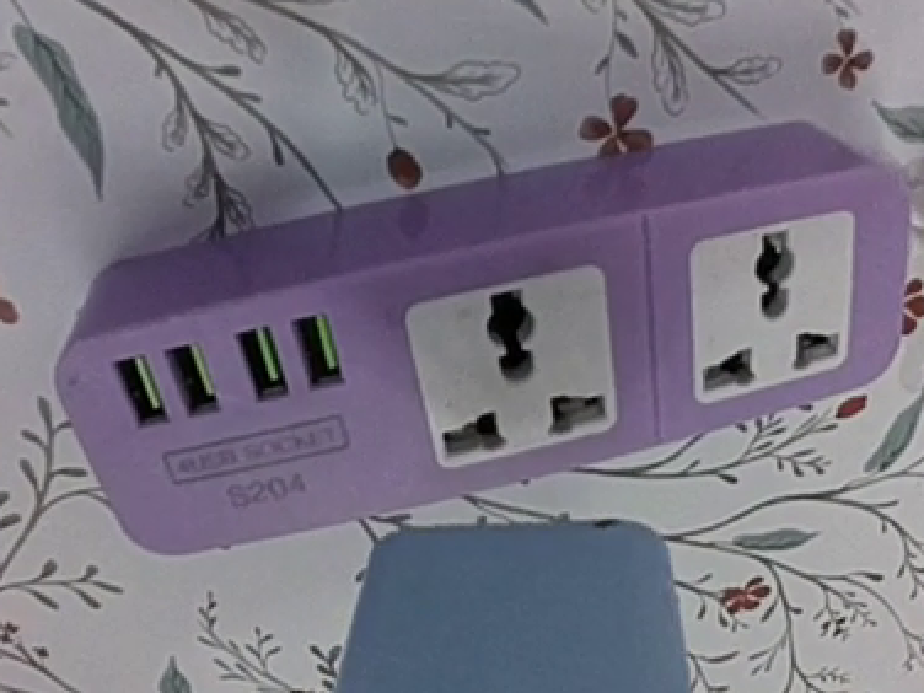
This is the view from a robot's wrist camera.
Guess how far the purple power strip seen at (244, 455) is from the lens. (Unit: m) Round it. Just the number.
0.14
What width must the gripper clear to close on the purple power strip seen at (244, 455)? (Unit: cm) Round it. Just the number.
5
